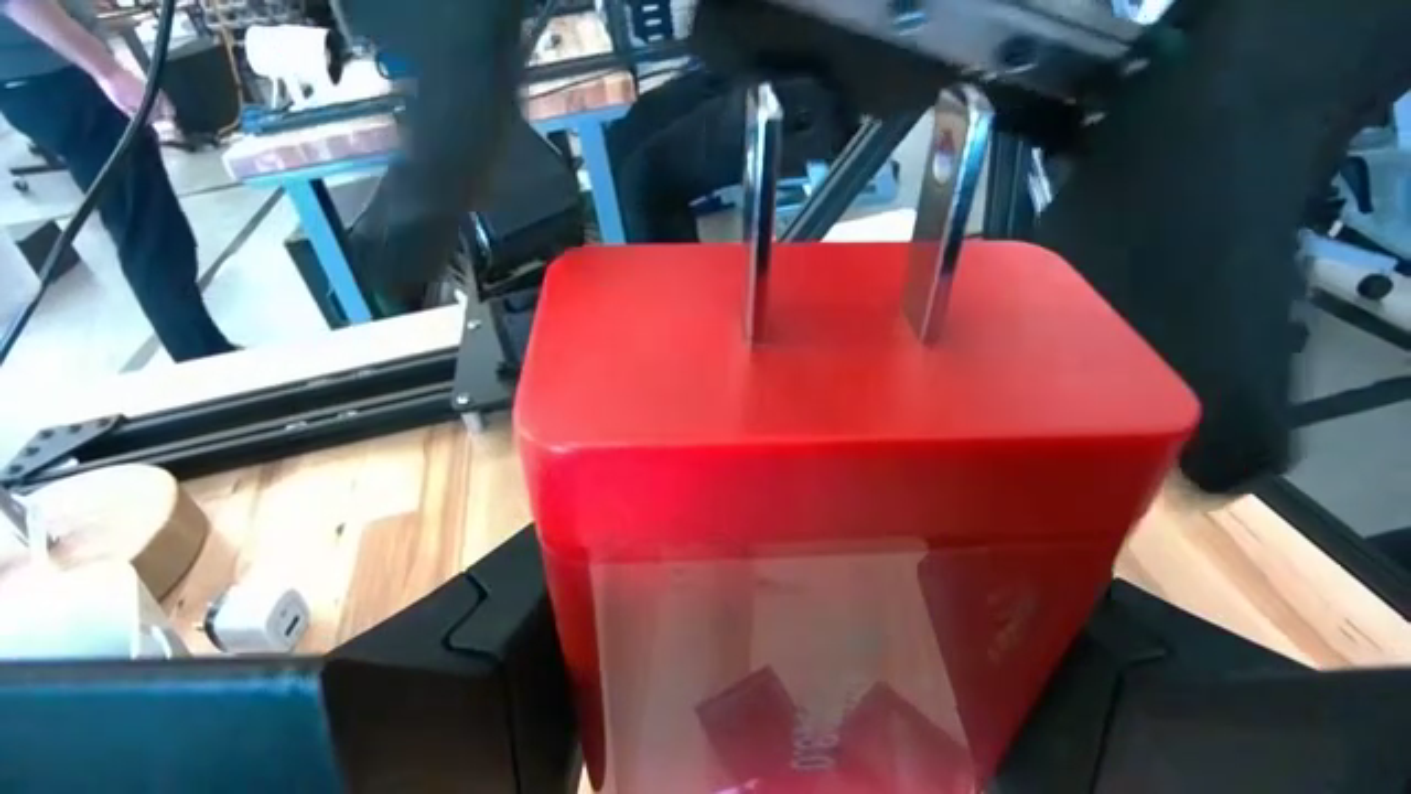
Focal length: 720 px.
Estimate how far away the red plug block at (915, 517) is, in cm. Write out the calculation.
True span ≈ 4.1 cm
Edge pixels: (534, 517), (1140, 517)
Apparent span = 1140 - 534 = 606 px
Distance from the camera = focal length · true span / apparent span = 720 · 4.1 / 606 = 4.9 cm
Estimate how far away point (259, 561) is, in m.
0.426
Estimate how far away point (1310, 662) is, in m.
0.292
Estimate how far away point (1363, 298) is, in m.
1.885
